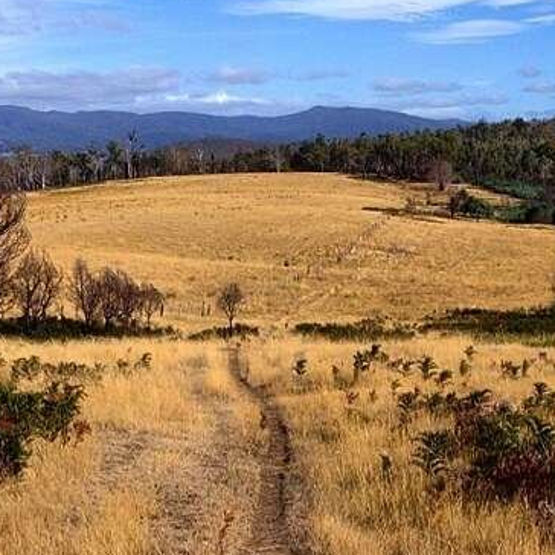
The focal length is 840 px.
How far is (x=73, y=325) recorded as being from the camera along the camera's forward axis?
37.2 m

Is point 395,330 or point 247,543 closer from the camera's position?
point 247,543

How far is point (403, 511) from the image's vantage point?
23.4ft

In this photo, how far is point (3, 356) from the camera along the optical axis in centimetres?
2187

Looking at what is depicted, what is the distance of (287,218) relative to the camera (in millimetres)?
79671

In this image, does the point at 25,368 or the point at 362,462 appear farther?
the point at 25,368

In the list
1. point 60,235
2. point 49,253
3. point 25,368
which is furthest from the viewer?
point 60,235

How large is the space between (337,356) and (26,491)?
13.4 meters

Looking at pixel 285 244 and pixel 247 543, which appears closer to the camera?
pixel 247 543

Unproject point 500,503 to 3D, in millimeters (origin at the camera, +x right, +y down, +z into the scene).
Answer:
(1935, 1959, 7112)

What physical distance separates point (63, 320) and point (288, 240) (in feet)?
119

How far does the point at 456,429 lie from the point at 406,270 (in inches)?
2109

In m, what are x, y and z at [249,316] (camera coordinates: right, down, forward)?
(-1.69, 2.35, 50.44)

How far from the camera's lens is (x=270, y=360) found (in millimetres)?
20818

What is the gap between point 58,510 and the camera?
7.23 meters

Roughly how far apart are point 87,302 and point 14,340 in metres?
8.49

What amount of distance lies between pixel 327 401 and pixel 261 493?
485 centimetres

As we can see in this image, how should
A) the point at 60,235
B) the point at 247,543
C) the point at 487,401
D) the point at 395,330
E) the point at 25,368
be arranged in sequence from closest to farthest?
the point at 247,543, the point at 487,401, the point at 25,368, the point at 395,330, the point at 60,235

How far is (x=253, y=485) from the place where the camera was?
338 inches

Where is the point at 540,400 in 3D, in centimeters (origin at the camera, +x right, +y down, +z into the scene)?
(367, 171, 1154)

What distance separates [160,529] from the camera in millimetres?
6848

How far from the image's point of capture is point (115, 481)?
8461 millimetres

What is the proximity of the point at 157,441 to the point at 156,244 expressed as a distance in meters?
60.4
